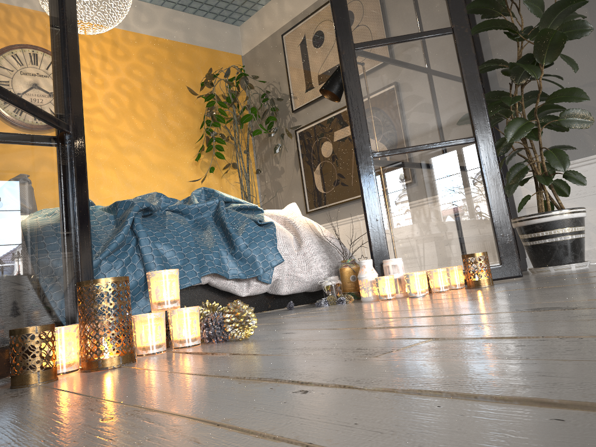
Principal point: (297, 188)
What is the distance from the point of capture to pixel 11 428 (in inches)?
24.0

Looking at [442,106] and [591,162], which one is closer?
[442,106]

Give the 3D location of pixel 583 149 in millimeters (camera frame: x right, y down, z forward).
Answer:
(1652, -226, 2979)

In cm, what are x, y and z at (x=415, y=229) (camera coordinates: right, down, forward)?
(54, 19, 236)

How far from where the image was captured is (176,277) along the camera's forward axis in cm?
129

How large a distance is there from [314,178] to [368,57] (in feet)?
7.40

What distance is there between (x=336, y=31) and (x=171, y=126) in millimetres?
2723

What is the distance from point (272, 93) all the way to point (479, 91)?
3074mm

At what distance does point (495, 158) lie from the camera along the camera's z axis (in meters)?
2.36

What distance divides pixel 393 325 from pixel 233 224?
56.0 inches

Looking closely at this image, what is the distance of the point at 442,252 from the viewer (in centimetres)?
233

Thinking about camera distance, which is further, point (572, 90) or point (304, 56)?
point (304, 56)

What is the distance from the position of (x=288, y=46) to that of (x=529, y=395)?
483 centimetres

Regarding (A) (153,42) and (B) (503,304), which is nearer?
(B) (503,304)

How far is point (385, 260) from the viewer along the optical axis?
2213 mm

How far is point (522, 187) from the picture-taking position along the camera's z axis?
3248 mm

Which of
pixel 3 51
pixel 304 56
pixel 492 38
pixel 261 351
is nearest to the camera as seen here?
pixel 261 351

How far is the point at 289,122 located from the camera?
502 cm

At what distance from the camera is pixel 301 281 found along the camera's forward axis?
247 centimetres

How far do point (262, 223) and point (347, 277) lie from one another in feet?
1.59

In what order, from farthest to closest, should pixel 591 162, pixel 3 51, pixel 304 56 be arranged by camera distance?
pixel 304 56 → pixel 591 162 → pixel 3 51

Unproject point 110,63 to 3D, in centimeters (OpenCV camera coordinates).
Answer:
(-169, -112, 462)

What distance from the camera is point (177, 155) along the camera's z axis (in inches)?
191
